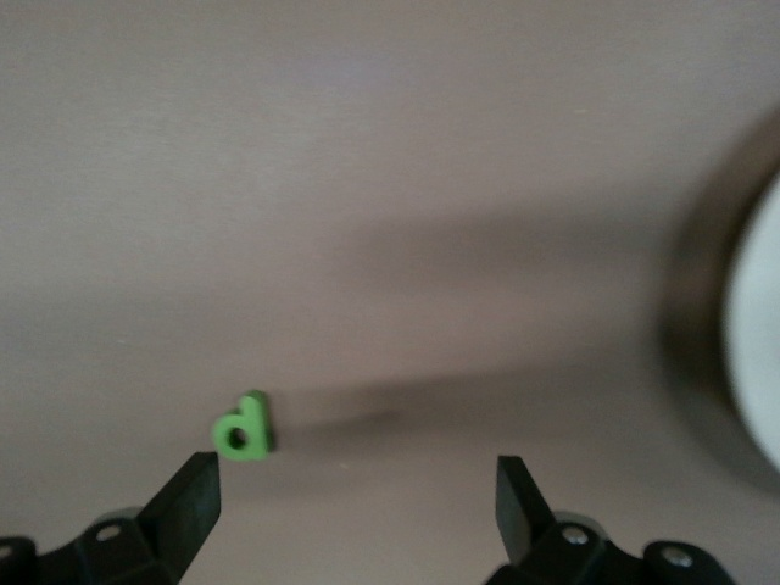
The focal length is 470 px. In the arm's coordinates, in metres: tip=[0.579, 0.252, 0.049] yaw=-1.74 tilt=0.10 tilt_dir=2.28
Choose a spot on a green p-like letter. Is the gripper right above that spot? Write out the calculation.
Green p-like letter: pixel (241, 432)
Spot straight below the gripper: (375, 400)
Gap right in the image ≈ -0.064 m
Gap up in the image ≈ -0.016 m
Image right, in the arm's axes = (cos(yaw), sin(yaw)) = (cos(-1.74), sin(-1.74)) = (-0.168, -0.986)
Image up, in the arm's axes = (-sin(yaw), cos(yaw)) = (0.986, -0.168)
Move = gap right * image right + gap up * image up = -0.064 * (-0.168, -0.986) + (-0.016) * (0.986, -0.168) = (-0.005, 0.066) m
Target = tip + move = (0.579, 0.252) + (-0.005, 0.066) = (0.574, 0.318) m
Length of the move = sqrt((-0.005)^2 + 0.066^2) = 0.066 m
Lined up (within 0.02 m)? 0.066 >= 0.02, so no
